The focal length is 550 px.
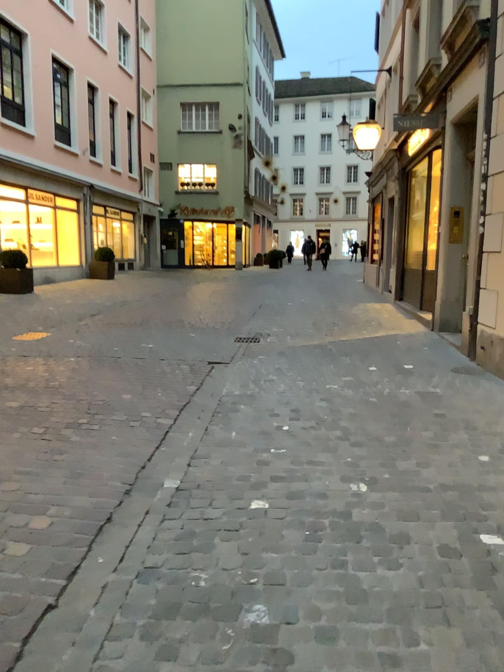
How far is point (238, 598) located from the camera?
6.48ft

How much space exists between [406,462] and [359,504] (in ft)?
2.01

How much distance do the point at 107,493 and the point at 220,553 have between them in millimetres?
793

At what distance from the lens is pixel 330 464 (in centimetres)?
315

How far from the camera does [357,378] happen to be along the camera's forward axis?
499cm

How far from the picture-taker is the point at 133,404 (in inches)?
165

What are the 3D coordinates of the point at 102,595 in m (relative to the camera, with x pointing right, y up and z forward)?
(-0.54, -0.97, 2.01)

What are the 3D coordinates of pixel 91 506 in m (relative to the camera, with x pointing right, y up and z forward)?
(-0.76, -0.85, 2.64)

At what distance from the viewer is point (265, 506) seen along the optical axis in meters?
2.66

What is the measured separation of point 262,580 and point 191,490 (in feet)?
2.77

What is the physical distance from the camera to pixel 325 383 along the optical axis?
4.84 m

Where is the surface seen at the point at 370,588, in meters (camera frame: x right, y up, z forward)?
(0.44, -0.95, 2.03)

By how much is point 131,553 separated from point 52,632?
482mm

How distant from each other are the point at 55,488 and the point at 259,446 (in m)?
1.23

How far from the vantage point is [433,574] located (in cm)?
210

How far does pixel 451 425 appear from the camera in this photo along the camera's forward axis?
12.3ft

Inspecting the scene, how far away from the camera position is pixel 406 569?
7.01 ft
